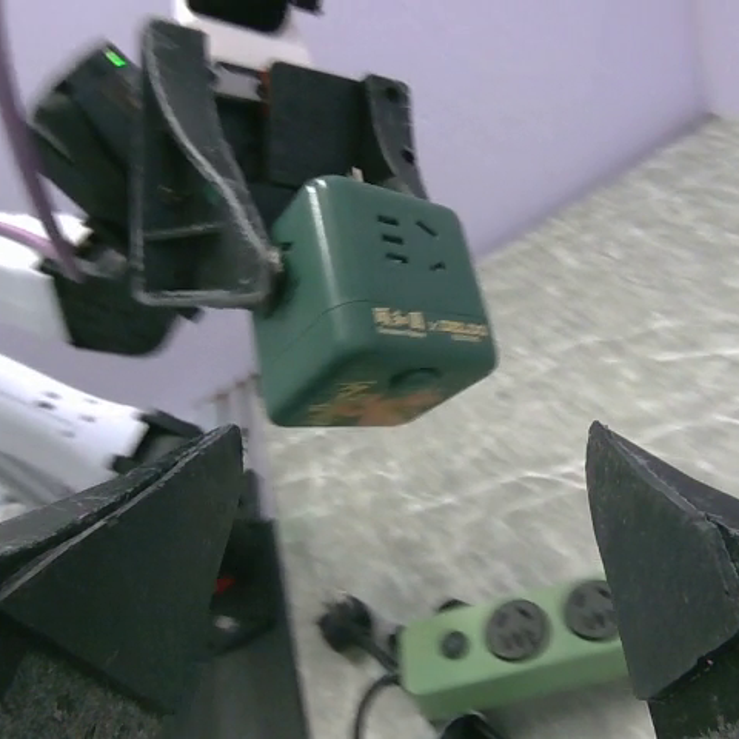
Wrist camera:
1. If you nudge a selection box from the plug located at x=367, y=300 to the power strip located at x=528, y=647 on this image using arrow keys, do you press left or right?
right
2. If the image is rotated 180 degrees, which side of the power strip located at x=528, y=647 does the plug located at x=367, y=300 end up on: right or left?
right
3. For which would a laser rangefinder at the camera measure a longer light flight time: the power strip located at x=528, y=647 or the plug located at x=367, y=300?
the power strip
